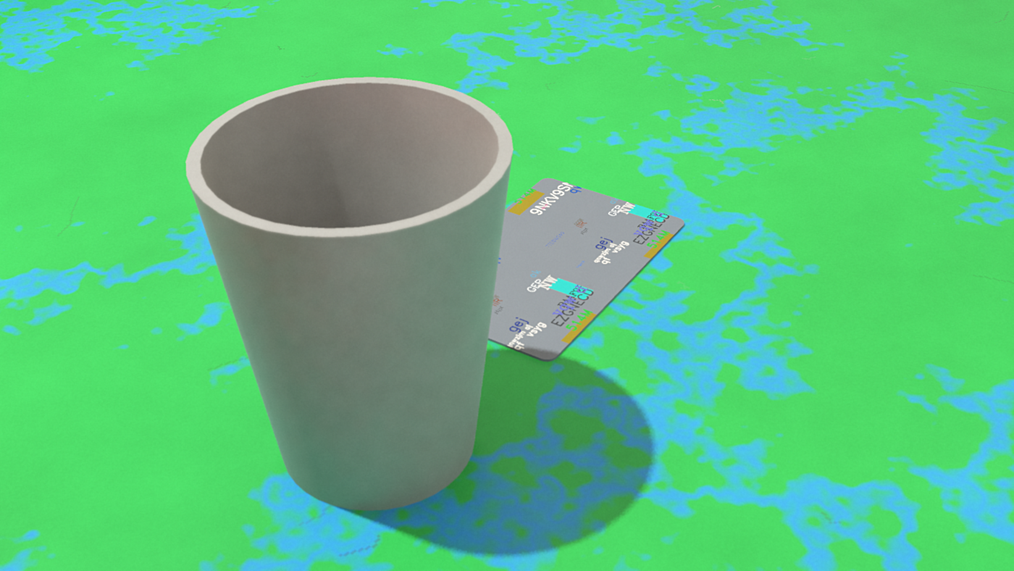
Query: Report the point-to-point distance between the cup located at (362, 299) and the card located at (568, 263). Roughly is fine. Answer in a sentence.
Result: That's roughly 14 centimeters.
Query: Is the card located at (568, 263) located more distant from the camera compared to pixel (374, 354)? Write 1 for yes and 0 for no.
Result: 1
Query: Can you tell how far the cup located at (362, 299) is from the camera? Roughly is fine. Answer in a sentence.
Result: I'd say 25 centimeters.
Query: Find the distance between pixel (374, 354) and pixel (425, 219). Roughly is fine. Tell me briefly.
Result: roughly 3 centimeters
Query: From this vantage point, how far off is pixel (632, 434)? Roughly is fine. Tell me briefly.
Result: About 31 centimeters from the camera.
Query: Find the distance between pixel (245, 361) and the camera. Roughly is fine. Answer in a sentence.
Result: I'd say 34 centimeters.
